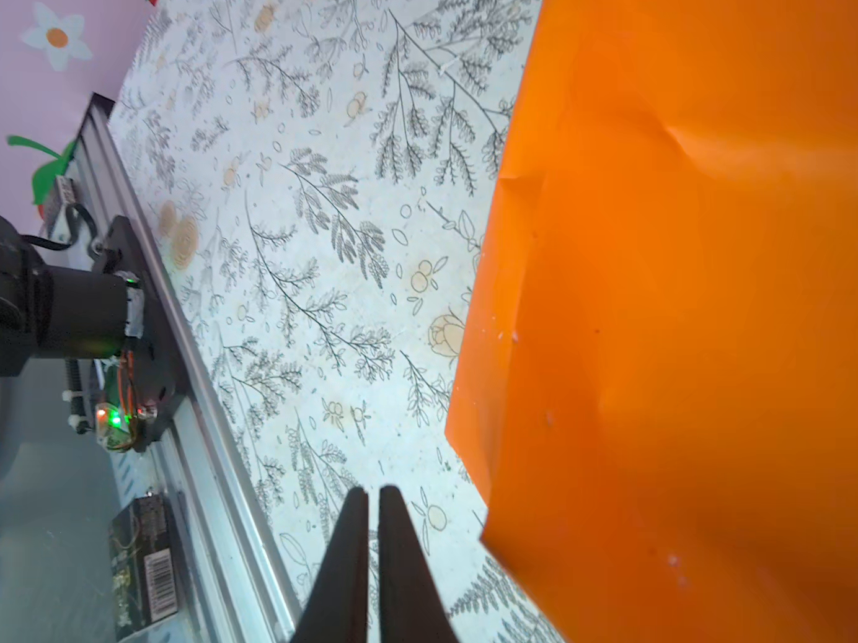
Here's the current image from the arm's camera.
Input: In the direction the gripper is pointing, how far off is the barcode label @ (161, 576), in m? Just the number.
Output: 0.082
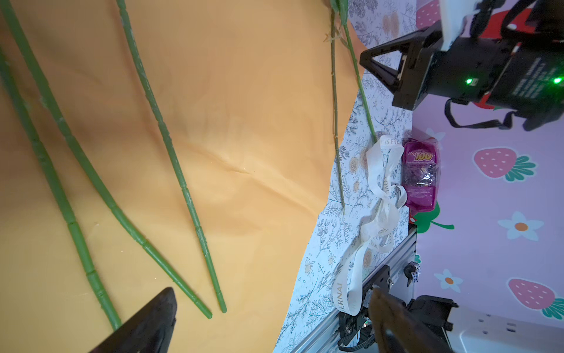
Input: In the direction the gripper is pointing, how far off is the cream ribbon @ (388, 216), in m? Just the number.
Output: 0.282
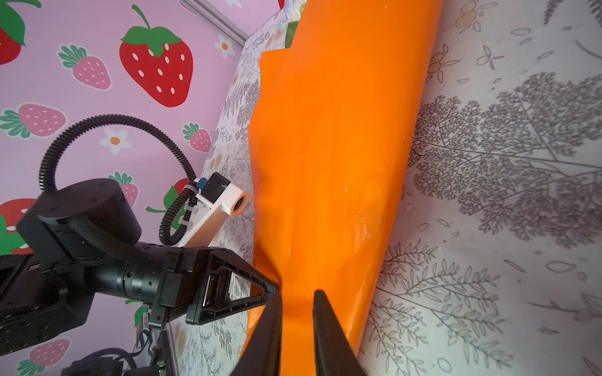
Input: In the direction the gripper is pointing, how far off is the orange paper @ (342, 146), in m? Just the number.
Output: 0.100
